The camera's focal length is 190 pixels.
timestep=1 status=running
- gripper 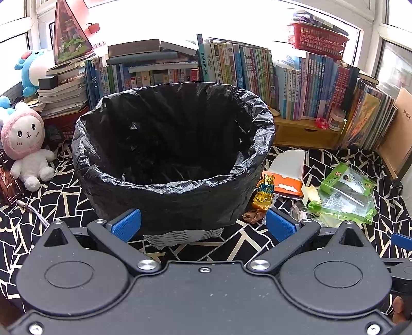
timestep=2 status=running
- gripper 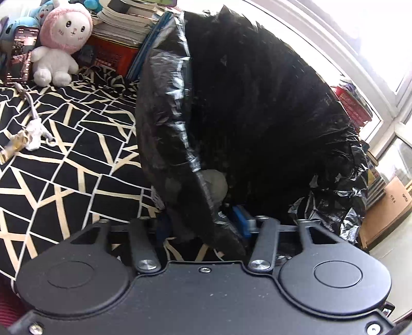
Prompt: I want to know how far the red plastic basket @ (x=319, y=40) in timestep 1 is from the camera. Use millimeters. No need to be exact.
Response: Roughly 416 millimeters.

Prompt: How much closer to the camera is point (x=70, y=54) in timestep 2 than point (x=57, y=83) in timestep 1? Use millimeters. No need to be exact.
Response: 63 millimeters.

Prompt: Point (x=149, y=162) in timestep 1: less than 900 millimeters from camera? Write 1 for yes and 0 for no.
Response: 1

